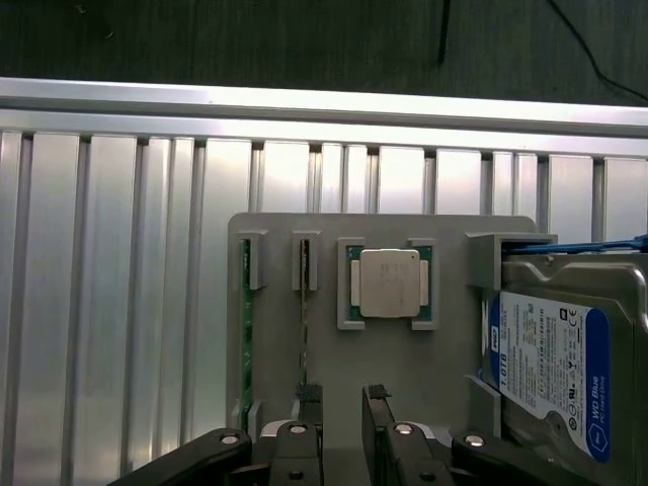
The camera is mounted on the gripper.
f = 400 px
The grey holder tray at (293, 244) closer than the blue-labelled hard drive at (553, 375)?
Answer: no
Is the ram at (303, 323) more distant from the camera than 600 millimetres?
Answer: no
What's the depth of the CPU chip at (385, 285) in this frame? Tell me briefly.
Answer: 252 millimetres from the camera.
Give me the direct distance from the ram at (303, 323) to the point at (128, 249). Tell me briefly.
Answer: Close to 130 millimetres.
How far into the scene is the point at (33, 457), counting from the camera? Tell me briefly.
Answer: It's about 265 millimetres away.
